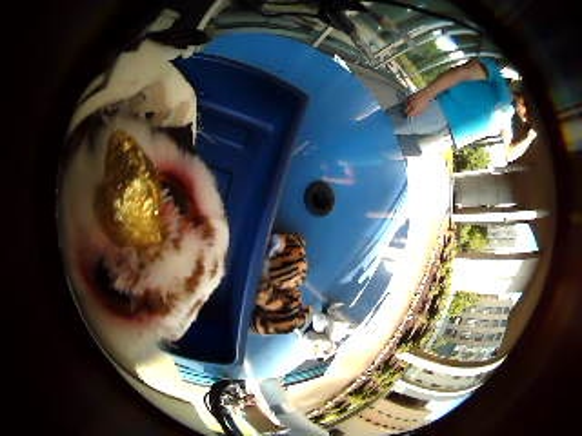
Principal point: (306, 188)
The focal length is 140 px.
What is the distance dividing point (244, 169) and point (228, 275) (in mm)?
170

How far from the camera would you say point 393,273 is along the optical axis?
45.3cm

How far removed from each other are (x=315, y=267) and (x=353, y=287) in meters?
0.163

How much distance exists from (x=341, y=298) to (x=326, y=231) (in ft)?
0.645

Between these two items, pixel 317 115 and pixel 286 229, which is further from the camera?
pixel 317 115

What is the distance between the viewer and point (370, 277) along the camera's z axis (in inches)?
14.39

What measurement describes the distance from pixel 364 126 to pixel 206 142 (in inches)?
17.00

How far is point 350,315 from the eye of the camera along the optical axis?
32.4cm

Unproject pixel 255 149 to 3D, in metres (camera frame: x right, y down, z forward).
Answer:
(-0.081, -0.087, 0.214)

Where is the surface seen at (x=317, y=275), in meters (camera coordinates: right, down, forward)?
(0.029, 0.156, 0.271)

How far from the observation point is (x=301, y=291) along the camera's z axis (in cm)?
25.0

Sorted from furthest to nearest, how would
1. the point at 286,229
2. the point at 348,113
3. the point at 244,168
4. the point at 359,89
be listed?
the point at 359,89
the point at 348,113
the point at 286,229
the point at 244,168

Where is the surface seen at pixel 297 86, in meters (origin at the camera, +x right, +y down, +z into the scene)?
(-0.015, -0.280, 0.267)

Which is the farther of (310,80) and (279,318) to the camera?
(310,80)

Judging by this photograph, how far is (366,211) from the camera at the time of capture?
359 millimetres

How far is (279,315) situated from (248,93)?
30.5cm

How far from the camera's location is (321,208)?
0.277 meters

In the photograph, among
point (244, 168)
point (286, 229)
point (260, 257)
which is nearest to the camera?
point (260, 257)

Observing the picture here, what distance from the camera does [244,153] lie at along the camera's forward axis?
20.6 centimetres

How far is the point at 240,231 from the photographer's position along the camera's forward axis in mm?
194

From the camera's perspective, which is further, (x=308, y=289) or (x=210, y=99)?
(x=308, y=289)

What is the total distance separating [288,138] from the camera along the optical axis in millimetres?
142

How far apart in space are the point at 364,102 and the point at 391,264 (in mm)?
613
